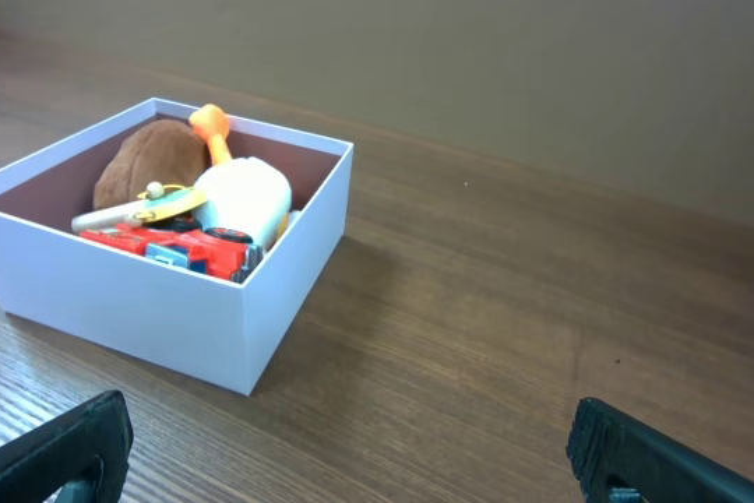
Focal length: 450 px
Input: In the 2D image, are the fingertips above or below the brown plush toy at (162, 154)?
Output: below
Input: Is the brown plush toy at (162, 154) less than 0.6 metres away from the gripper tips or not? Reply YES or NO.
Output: YES
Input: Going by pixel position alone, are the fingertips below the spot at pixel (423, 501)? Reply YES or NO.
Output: NO
